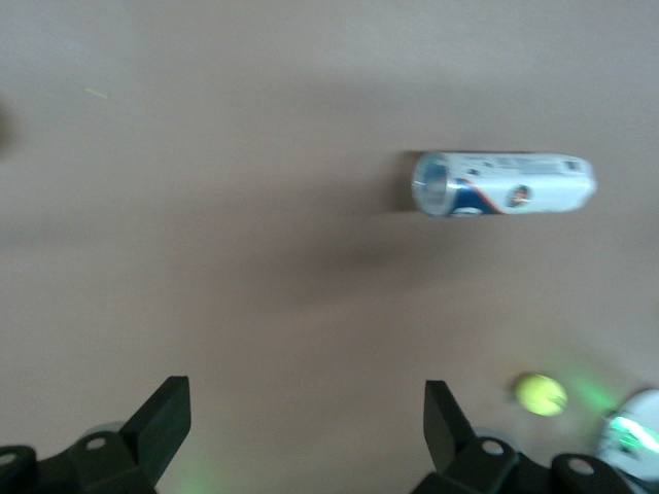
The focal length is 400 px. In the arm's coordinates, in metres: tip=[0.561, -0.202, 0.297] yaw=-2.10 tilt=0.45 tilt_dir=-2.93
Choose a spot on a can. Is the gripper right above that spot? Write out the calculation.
Can: pixel (454, 184)
Going straight down, the gripper lands at: (234, 202)
Offset right in the image: about 0.228 m
Offset up in the image: about 0.013 m
Image right, in the arm's axes = (cos(yaw), sin(yaw)) = (cos(-2.10), sin(-2.10)) = (-0.505, -0.863)
Image up, in the arm's axes = (-sin(yaw), cos(yaw)) = (0.863, -0.505)
Move = offset right * image right + offset up * image up = 0.228 * (-0.505, -0.863) + 0.013 * (0.863, -0.505) = (-0.104, -0.203) m
Target = tip + move = (0.561, -0.202) + (-0.104, -0.203) = (0.457, -0.405) m
Distance to move = sqrt((-0.104)^2 + (-0.203)^2) = 0.228 m
Lined up (within 0.02 m)? 0.228 >= 0.02, so no
